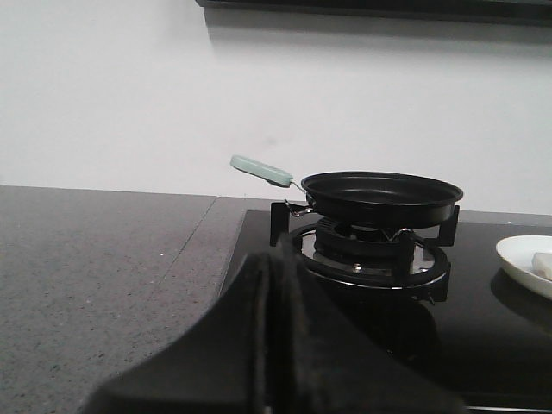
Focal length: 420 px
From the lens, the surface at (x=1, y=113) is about 0.720m away.
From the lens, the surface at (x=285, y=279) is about 0.100m away.
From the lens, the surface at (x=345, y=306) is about 0.363m away.
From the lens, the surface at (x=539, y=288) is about 0.394m away.
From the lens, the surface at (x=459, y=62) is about 0.692m away.
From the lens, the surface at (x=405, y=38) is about 0.684m away.
